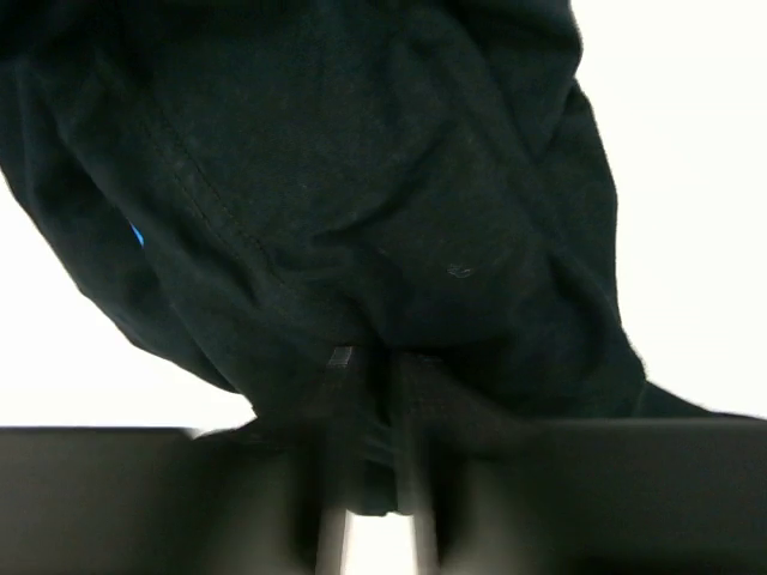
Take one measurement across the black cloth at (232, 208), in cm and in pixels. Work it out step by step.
Physical span: about 19.8 cm
Edge pixels: (24, 208), (615, 208)
Apparent span = 615 - 24 = 591 px
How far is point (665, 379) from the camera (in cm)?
19.1
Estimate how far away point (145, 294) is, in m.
0.17
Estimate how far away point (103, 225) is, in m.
0.16
